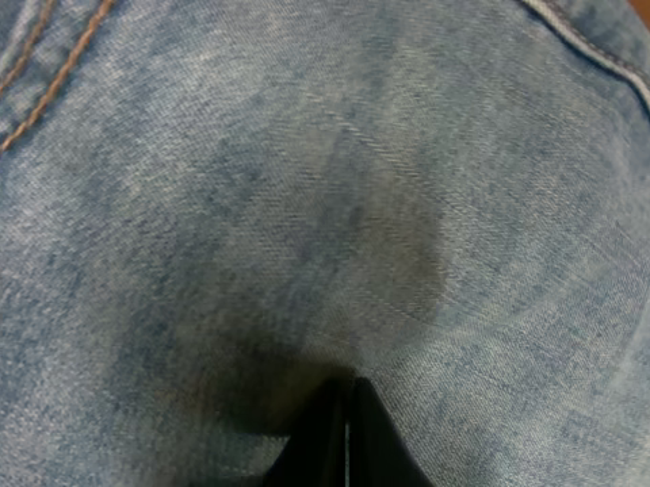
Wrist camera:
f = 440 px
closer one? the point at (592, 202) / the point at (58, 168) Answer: The point at (58, 168)
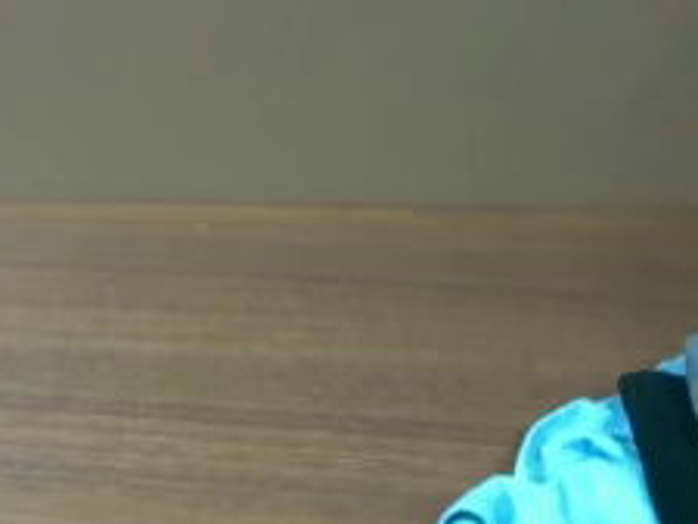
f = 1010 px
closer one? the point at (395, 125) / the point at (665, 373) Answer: The point at (665, 373)
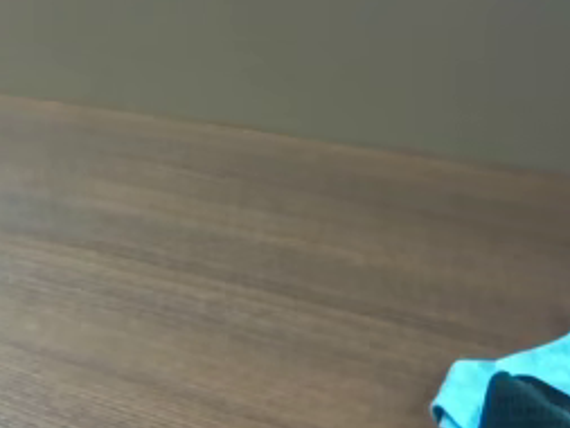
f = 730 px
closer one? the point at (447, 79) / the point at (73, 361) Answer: The point at (73, 361)
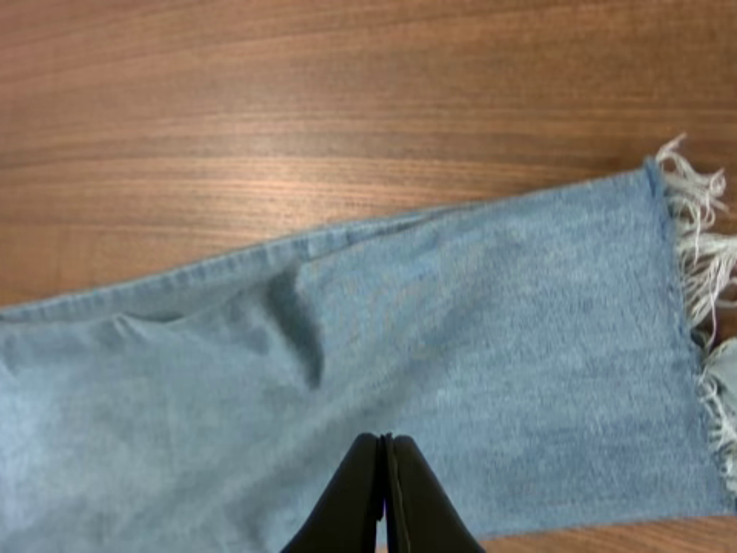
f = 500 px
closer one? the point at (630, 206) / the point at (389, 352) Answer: The point at (630, 206)
